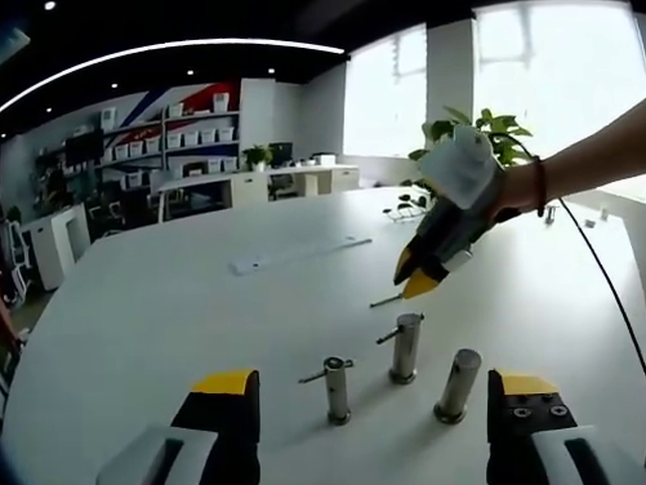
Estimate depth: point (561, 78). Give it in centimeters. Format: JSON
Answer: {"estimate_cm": 129.7}
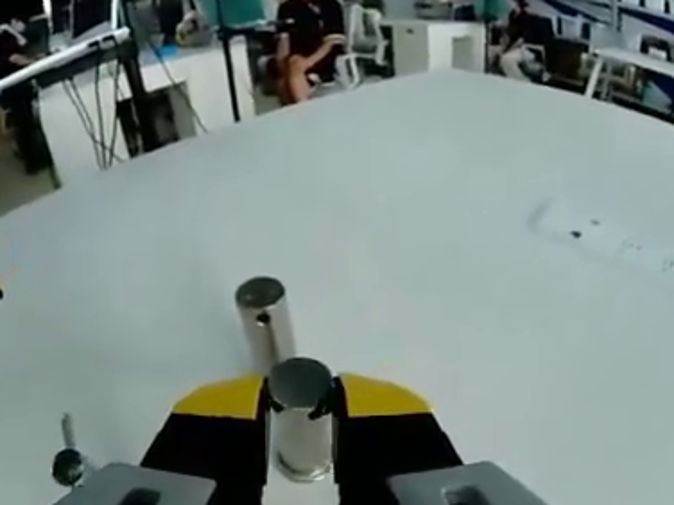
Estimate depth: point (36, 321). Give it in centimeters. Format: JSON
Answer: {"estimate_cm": 20.4}
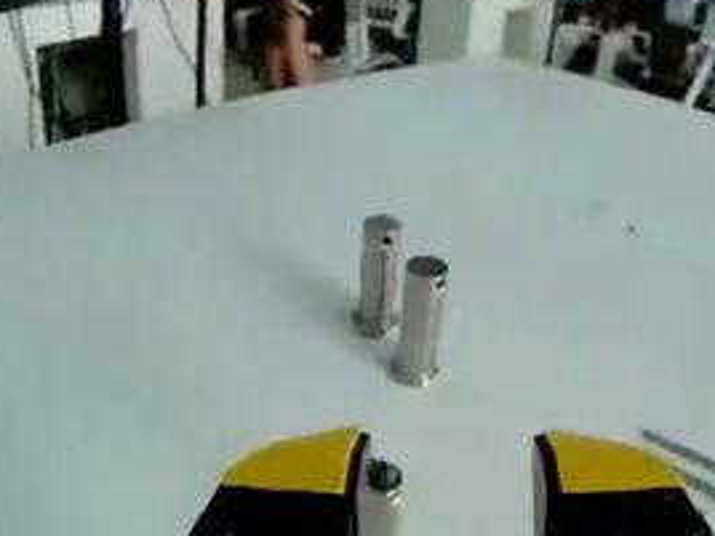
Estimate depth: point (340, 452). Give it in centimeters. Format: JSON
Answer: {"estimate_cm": 9.9}
